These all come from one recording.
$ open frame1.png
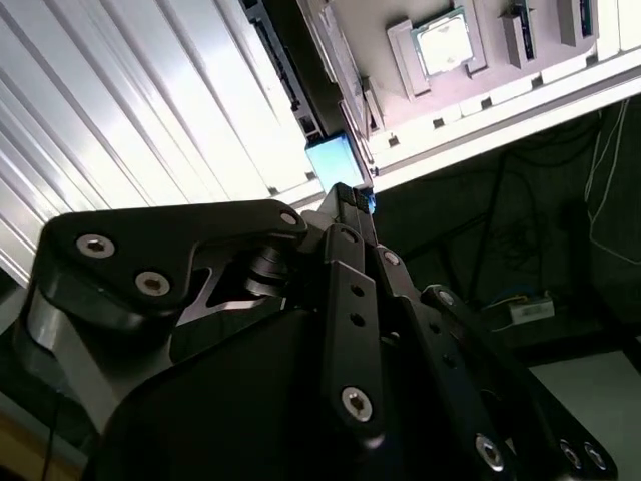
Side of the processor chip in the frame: right.
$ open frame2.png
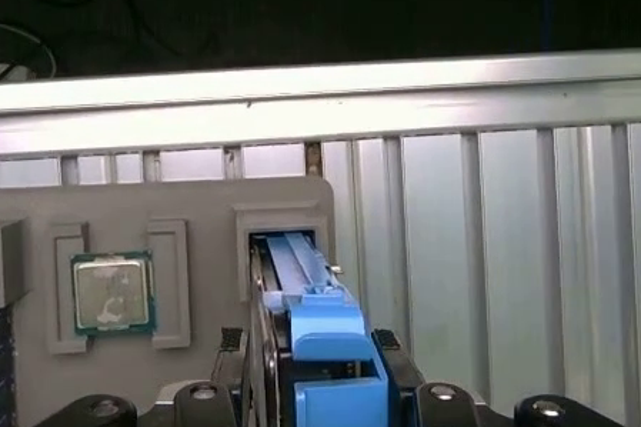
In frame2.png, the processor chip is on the left.
